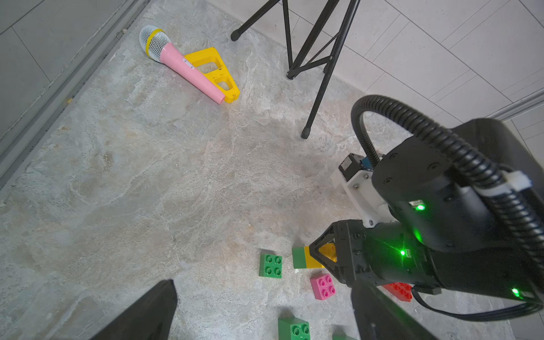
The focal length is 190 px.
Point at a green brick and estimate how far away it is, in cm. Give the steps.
Pixel: (271, 261)
Endpoints: (260, 265), (281, 267)
Apparent span = sqrt((281 - 260)^2 + (267 - 265)^2) = 21 px
Real span: about 3.5 cm
Distance from the camera = focal length * real span / apparent span = 190 * 3.5 / 21 = 31.7 cm
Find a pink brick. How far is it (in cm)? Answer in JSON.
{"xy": [322, 284], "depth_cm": 32.8}
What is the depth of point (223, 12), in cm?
49.7
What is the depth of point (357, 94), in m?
0.620
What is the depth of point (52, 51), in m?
0.313
